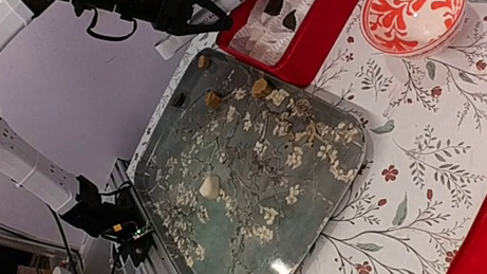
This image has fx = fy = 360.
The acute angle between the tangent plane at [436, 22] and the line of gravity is 82 deg.
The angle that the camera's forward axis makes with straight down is 53 deg.
